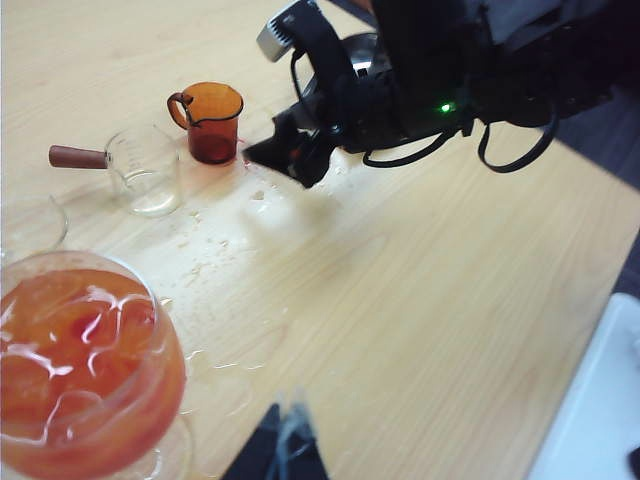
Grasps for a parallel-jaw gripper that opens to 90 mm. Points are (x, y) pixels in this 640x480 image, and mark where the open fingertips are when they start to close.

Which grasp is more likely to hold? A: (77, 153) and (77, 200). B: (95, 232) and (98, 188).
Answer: A

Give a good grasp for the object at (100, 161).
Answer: [[36, 175], [141, 176]]

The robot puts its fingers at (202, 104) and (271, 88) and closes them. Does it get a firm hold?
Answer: No

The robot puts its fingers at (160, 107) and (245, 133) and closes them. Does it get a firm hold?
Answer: Yes

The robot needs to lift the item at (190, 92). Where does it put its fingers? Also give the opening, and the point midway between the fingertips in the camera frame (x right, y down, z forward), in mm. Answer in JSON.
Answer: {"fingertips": [[169, 123], [249, 118]], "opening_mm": 81, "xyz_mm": [-122, -124, 470]}

